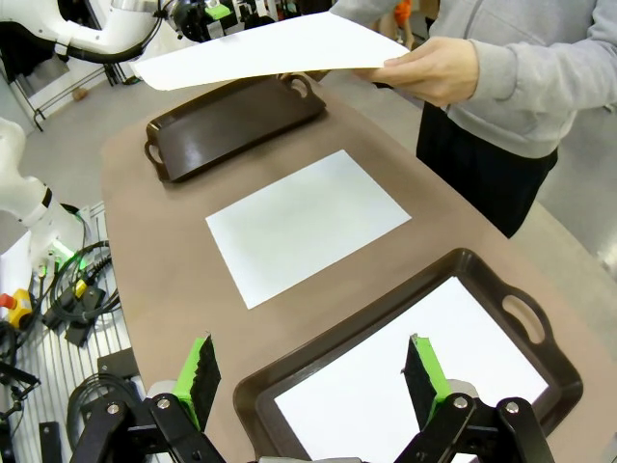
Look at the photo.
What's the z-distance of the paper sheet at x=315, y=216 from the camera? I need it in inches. 23
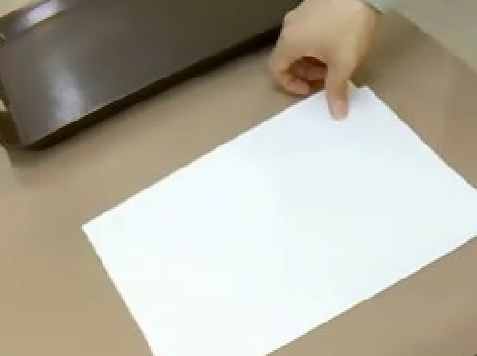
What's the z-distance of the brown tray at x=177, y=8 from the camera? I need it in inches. 31
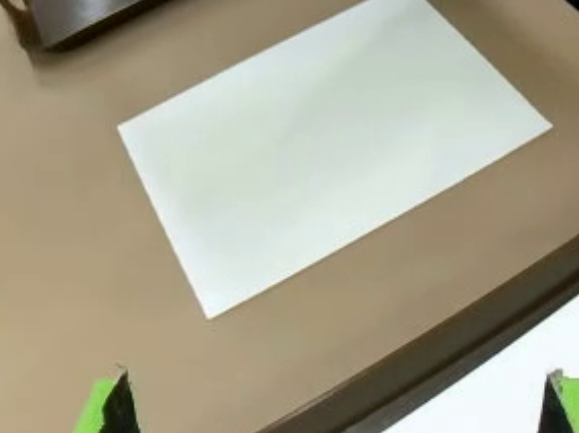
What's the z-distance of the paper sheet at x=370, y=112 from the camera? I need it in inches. 23
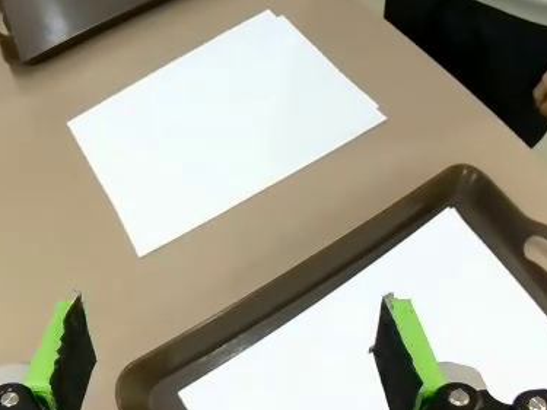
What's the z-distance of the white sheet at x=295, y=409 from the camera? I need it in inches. 15
